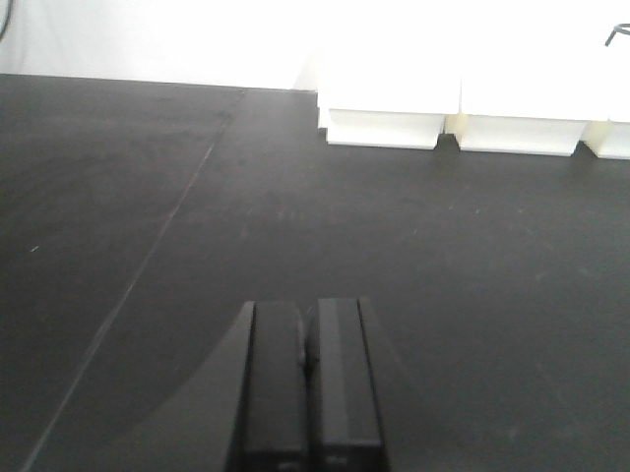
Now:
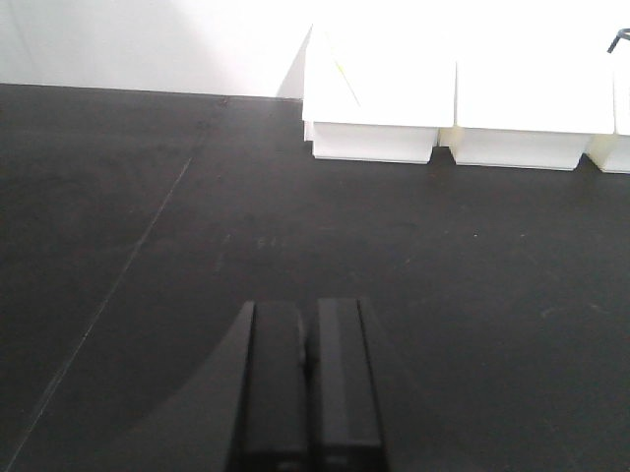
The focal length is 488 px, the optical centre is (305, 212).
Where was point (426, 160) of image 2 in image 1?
[433, 146]
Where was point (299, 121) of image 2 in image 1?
[314, 110]
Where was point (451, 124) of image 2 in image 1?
[456, 111]
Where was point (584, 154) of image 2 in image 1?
[580, 141]
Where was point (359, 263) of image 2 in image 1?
[370, 233]
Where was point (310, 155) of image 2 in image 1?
[324, 141]
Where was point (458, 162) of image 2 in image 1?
[462, 148]
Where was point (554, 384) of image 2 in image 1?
[543, 334]
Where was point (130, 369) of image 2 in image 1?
[170, 314]
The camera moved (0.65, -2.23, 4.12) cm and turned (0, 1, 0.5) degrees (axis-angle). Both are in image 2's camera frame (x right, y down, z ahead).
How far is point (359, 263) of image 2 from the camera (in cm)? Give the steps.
Same point in image 1: (370, 233)
Lens distortion: small
Without the rotation = (370, 233) rotated by (0, -1, -0.5) degrees = (362, 232)
Disparity in y = 232 - 263 = -31 px
Pixels from centre = 232 - 212 = 20 px
Depth = (focal length * move down - pixels from centre * move ahead) / disparity = (488 * (-2.23) - 20 * 4.12) / (-31) = (-1088.24 - 82.4) / (-31) = -1170.64 / (-31) = 37.8 cm
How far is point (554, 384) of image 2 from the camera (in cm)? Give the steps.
Same point in image 1: (543, 334)
Lens distortion: small
Without the rotation = (543, 334) rotated by (0, -1, -0.5) degrees = (534, 331)
Disparity in y = 331 - 384 = -53 px
Pixels from centre = 331 - 212 = 119 px
Depth = (focal length * move down - pixels from centre * move ahead) / disparity = (488 * (-2.23) - 119 * 4.12) / (-53) = (-1088.24 - 490.28) / (-53) = -1578.52 / (-53) = 29.8 cm
